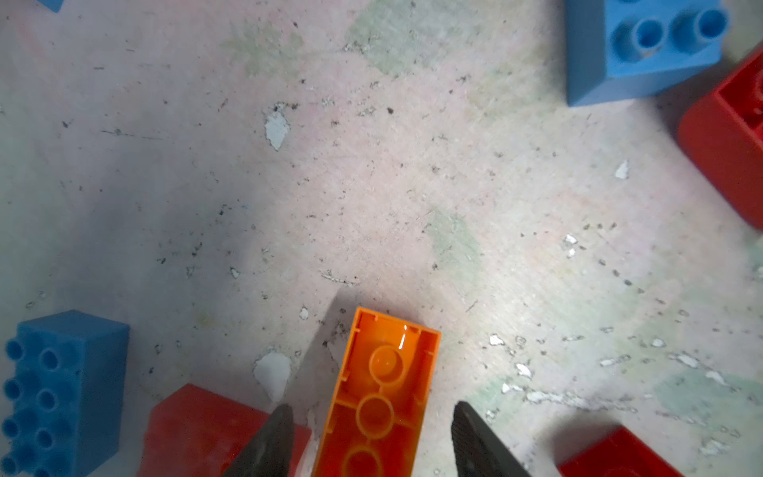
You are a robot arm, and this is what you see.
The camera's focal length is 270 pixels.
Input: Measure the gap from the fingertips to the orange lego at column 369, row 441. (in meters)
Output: 0.01 m
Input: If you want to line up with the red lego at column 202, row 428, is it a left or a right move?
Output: left
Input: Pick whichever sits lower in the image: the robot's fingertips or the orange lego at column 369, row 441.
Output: the orange lego at column 369, row 441
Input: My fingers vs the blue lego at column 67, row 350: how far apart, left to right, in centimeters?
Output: left by 12 cm
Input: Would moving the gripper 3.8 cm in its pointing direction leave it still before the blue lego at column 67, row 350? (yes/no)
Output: no
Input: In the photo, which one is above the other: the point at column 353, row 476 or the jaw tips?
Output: the jaw tips
